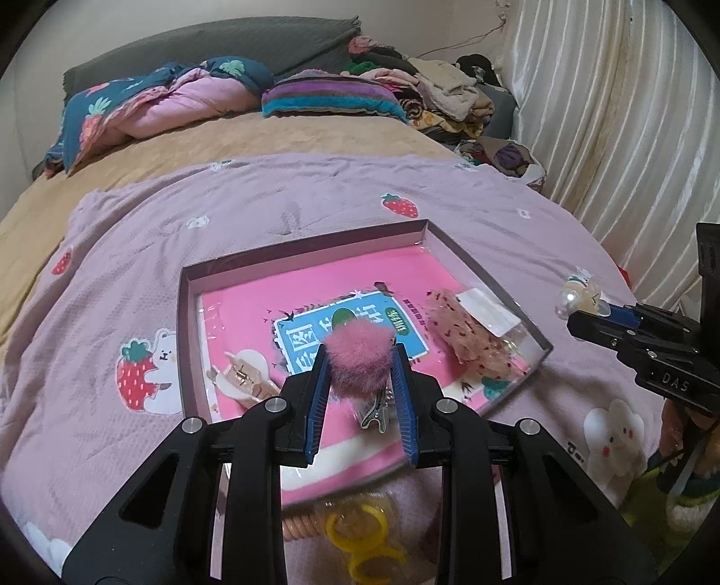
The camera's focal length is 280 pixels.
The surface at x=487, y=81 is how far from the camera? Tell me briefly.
Relative to the camera, the surface at x=487, y=81 sits at a depth of 144.6 centimetres.

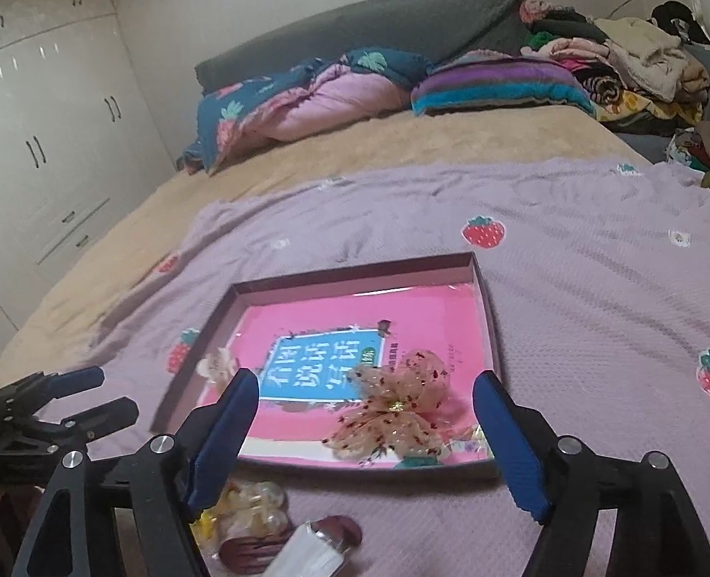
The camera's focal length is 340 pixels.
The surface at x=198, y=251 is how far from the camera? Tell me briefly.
Relative to the camera, the surface at x=198, y=251 sits at a depth of 62.2 centimetres.

